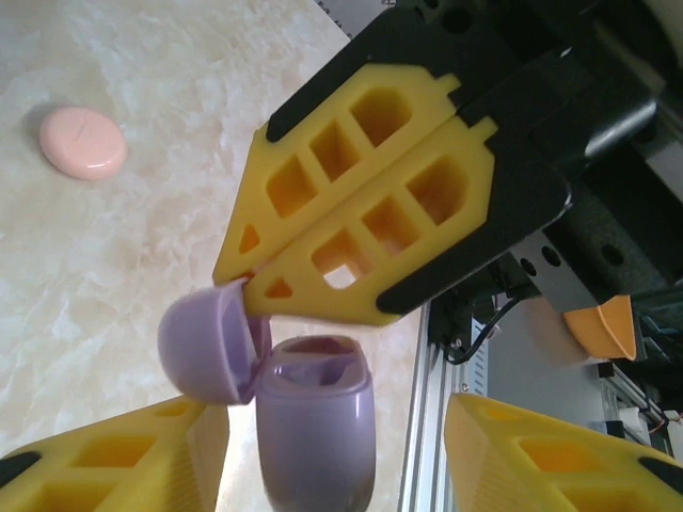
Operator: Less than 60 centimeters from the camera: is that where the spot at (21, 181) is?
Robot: yes
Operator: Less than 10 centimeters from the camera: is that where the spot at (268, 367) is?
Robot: yes
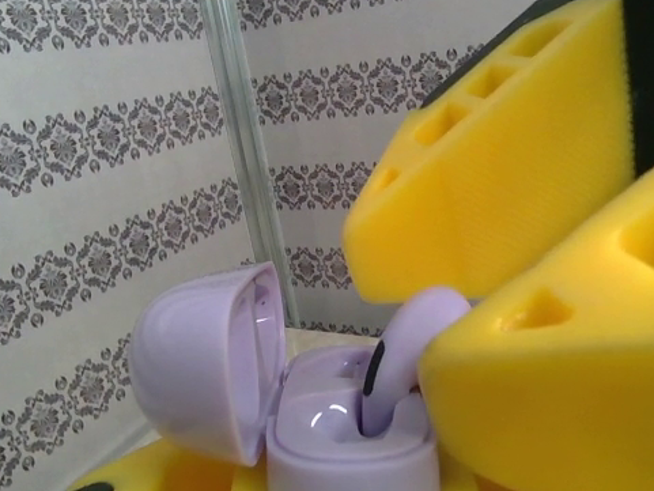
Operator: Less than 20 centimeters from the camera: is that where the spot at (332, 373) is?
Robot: yes
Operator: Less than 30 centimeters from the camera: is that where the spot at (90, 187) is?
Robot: no
